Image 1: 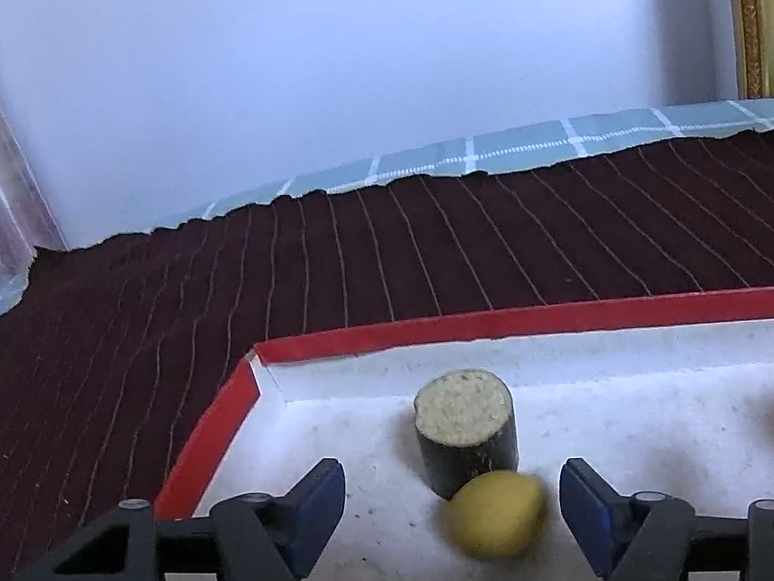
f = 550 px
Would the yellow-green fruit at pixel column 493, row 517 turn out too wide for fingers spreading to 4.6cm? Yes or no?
no
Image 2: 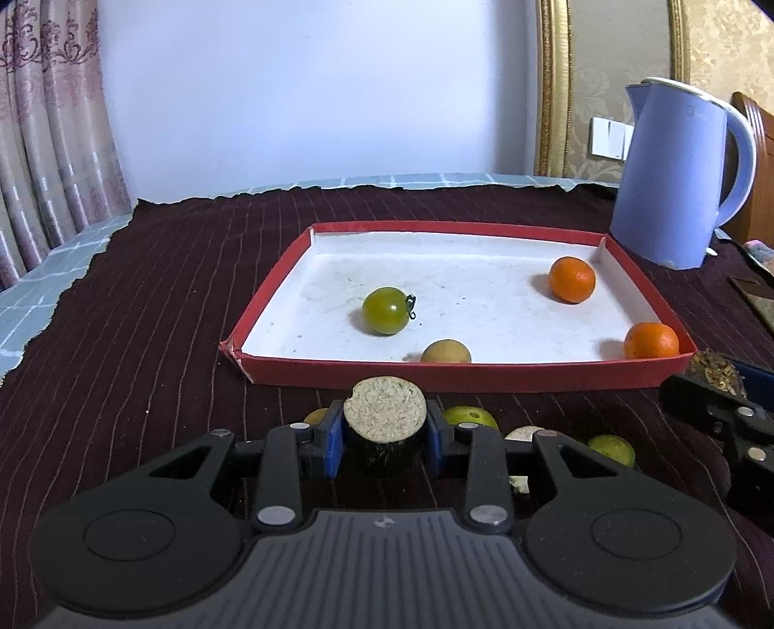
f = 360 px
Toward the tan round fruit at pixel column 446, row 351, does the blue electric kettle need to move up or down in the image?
down
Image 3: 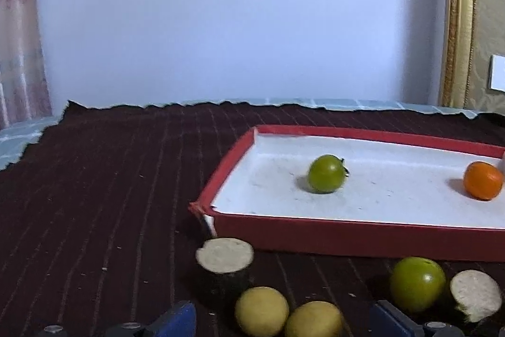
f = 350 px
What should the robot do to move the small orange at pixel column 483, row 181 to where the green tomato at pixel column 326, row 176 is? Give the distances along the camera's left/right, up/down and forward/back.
15.6cm to the left; 0.0cm up; 0.5cm forward
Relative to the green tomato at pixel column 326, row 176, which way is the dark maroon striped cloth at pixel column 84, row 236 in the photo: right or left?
left
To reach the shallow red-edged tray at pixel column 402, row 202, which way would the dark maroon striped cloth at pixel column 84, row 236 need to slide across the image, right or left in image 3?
right
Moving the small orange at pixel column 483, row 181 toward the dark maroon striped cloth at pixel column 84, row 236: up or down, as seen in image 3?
down
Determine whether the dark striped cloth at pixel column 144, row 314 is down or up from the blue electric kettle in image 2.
down
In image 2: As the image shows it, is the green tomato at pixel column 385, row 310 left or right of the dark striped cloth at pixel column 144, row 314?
right
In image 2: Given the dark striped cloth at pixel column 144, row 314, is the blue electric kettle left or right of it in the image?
right
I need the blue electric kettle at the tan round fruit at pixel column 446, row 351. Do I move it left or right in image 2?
left
